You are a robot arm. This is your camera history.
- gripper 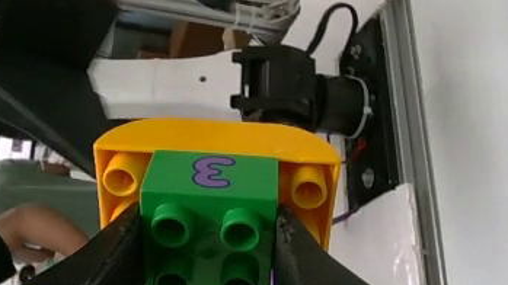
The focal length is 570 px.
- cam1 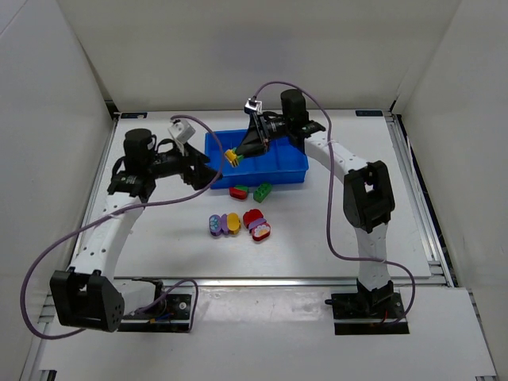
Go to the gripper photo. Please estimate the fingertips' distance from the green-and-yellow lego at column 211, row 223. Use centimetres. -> about 1.7 cm
